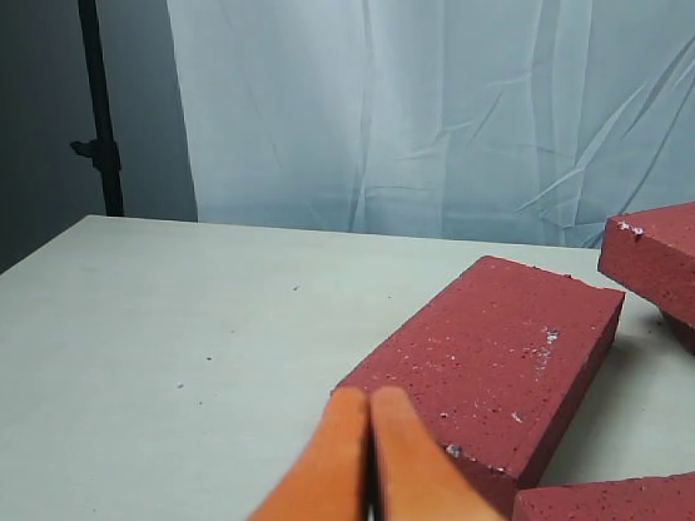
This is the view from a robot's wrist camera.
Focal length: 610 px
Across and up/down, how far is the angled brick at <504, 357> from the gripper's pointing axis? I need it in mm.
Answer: 91 mm right; 123 mm down
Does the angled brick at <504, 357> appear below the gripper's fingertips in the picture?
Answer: no
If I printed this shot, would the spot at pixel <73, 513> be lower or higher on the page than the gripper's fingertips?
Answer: lower
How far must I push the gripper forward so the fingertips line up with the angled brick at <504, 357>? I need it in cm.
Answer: 26.0 cm
